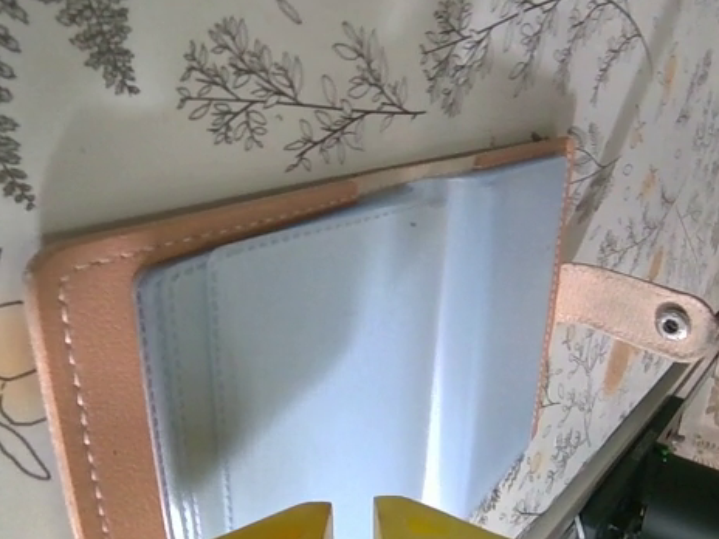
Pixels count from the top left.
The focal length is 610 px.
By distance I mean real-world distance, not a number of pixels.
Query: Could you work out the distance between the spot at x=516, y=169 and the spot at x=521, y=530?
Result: 17.2 cm
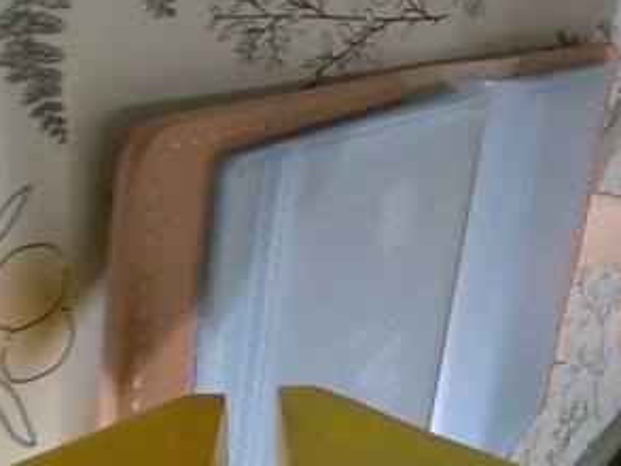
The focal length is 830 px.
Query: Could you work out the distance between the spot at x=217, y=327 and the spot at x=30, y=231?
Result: 2.8 cm
